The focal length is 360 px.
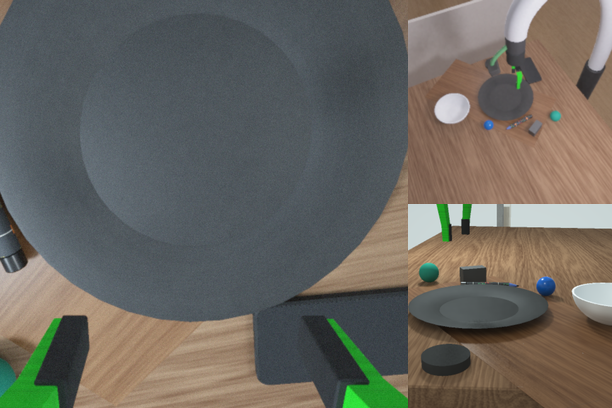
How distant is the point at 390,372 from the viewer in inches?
10.79

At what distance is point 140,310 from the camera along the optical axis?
234mm

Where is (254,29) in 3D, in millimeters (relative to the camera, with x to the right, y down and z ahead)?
(26, -92, 194)

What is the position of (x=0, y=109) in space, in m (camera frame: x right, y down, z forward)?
(-0.110, -0.051, 0.186)

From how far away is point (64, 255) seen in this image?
0.218 m

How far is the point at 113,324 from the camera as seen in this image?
9.98 inches

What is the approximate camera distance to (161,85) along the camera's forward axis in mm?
199

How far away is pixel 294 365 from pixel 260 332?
0.039m

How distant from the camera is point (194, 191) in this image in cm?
22.1

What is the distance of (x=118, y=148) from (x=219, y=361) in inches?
6.77

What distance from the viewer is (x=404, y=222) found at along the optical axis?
0.801 ft

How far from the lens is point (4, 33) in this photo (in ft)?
0.570

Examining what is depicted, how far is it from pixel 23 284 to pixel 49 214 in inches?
2.49

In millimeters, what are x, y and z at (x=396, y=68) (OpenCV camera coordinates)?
(99, -70, 198)

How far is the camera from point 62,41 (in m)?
0.181
